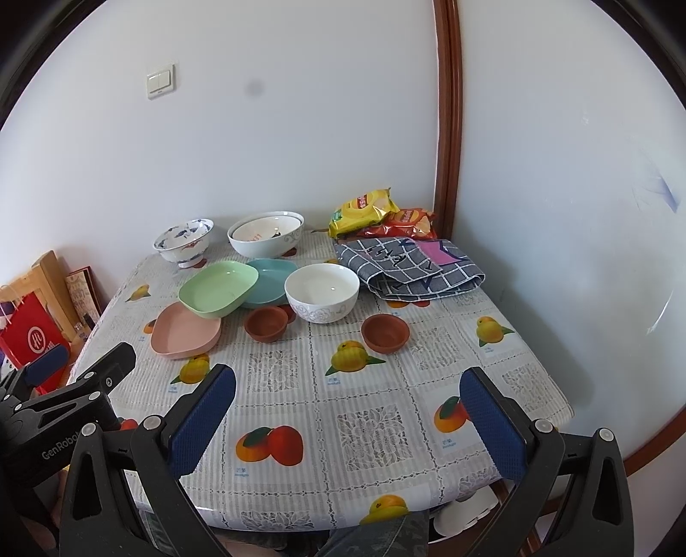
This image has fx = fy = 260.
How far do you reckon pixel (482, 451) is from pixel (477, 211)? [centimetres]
Just about 61.9 cm.
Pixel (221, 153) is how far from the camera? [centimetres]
Somewhere near 59.4 cm.
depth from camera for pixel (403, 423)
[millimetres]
Approximately 293 mm.
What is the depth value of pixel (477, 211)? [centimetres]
It's about 65.5 cm away.
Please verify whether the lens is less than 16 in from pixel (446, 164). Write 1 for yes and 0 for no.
0
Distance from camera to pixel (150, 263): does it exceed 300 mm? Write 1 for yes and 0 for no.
1
